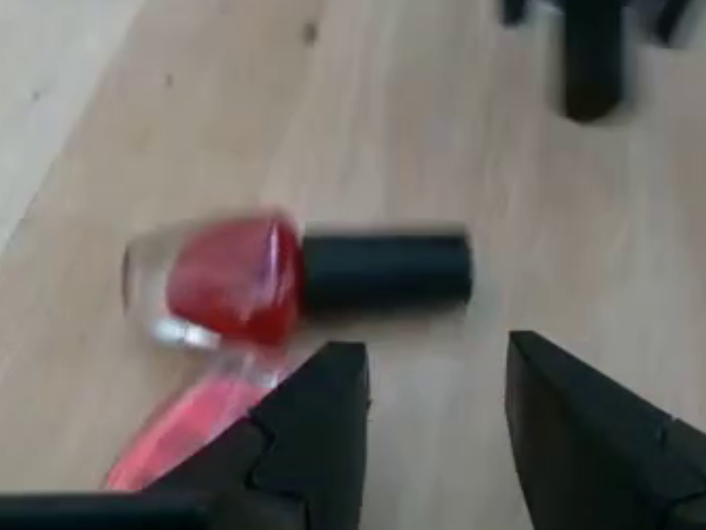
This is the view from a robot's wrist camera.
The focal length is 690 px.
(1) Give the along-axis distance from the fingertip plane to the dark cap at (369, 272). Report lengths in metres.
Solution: 0.02
